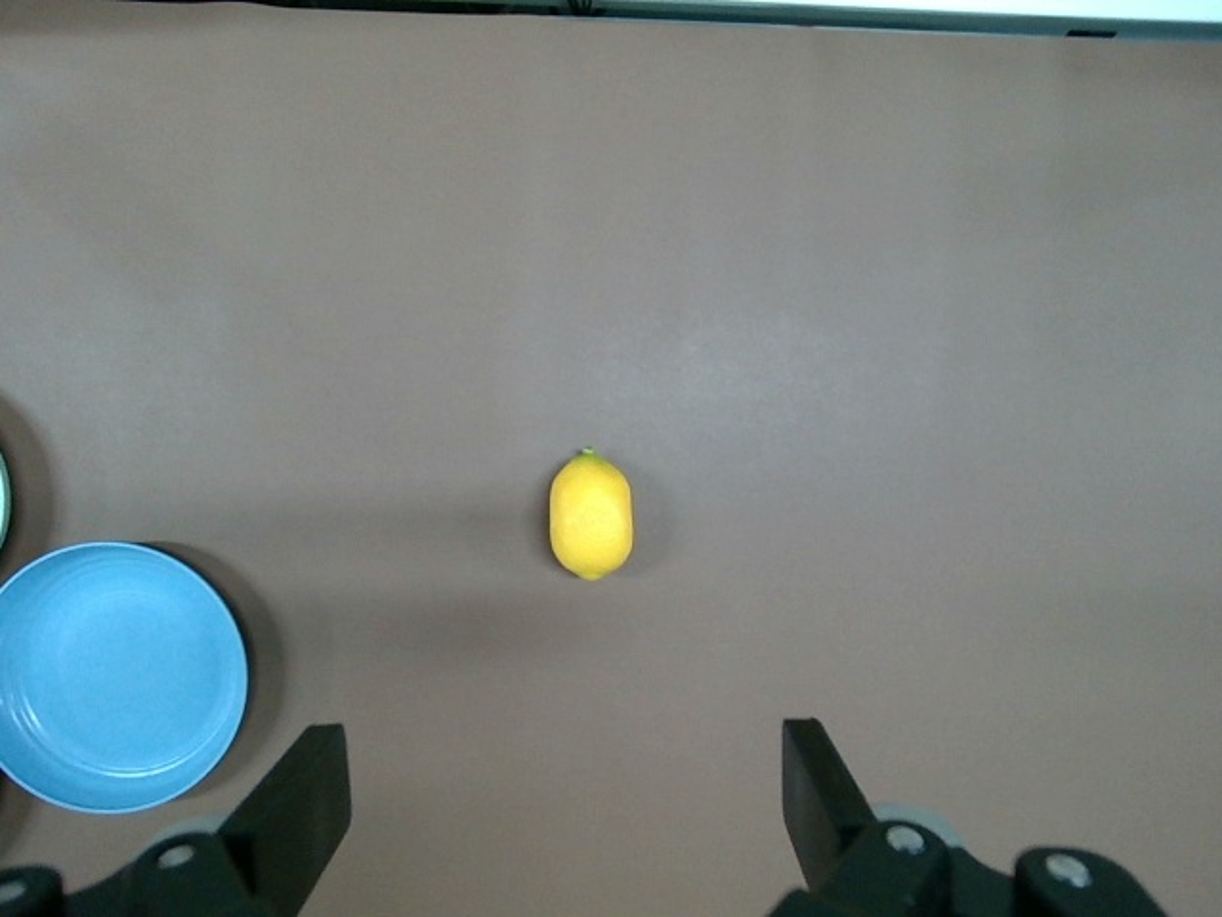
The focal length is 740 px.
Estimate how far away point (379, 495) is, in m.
0.551
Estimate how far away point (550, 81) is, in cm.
54.4
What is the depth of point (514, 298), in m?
0.548
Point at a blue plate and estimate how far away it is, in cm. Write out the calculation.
Location: (115, 673)
Edge pixels: (125, 543), (125, 812)
Size in the image = 812 - 543 = 269 px
True size ~ 19.6 cm
Distance = focal length * true size / size in the image = 740 * 19.6 / 269 = 53.9 cm
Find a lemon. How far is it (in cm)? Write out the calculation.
Location: (590, 514)
Edge pixels: (591, 449), (591, 579)
Size in the image = 579 - 449 = 130 px
True size ~ 9.1 cm
Distance = focal length * true size / size in the image = 740 * 9.1 / 130 = 51.8 cm
